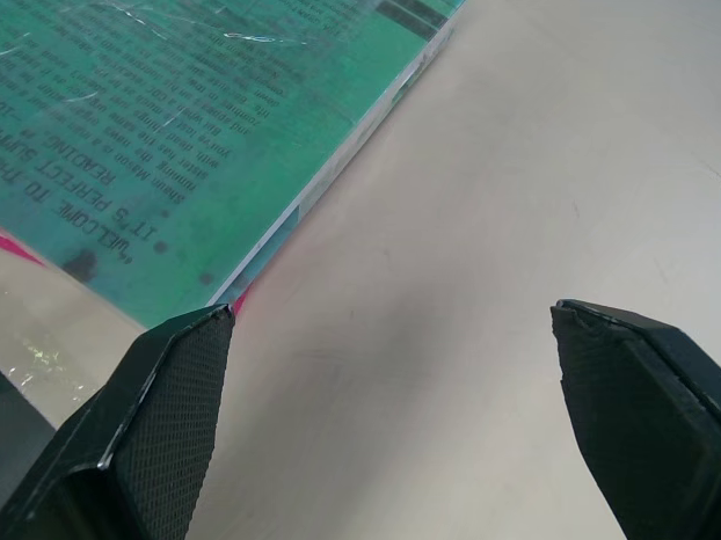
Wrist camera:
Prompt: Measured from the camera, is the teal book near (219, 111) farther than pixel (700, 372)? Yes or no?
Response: Yes.

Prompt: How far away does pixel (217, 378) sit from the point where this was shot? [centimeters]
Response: 9.1

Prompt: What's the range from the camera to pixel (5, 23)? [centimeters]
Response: 14.6

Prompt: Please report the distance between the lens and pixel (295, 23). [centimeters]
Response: 17.7

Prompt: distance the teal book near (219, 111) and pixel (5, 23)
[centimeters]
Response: 7.5

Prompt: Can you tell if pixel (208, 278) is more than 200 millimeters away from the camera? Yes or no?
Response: No.

